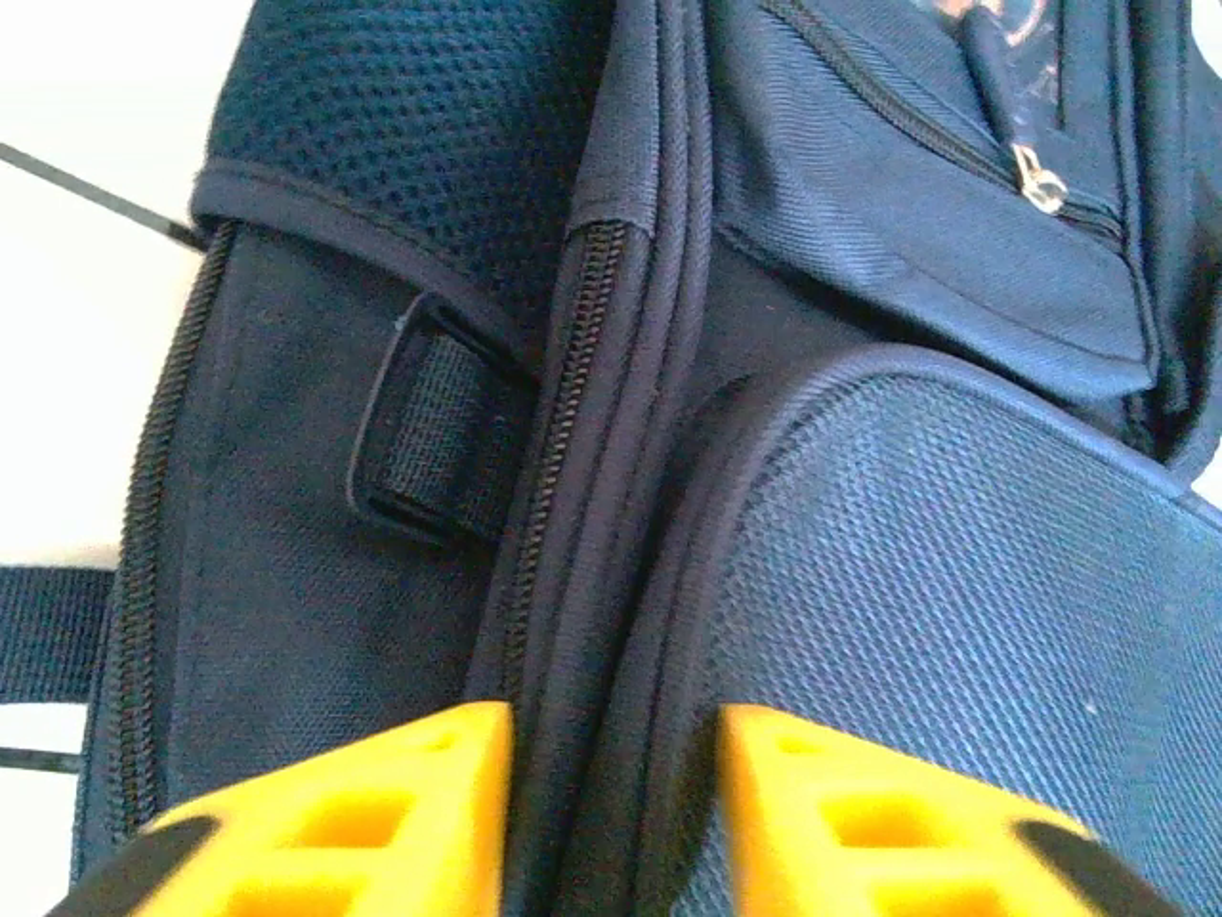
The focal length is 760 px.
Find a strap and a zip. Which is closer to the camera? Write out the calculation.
Strap: pixel (52, 606), depth ≈ 13.4 cm
Zip: pixel (604, 237), depth ≈ 10.5 cm
Depths: 10.5 < 13.4
Closer to the camera: zip
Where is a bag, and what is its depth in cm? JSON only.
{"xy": [575, 405], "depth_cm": 10.0}
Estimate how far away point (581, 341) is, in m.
0.102
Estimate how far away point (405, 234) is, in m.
0.119
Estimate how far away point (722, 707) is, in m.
0.088
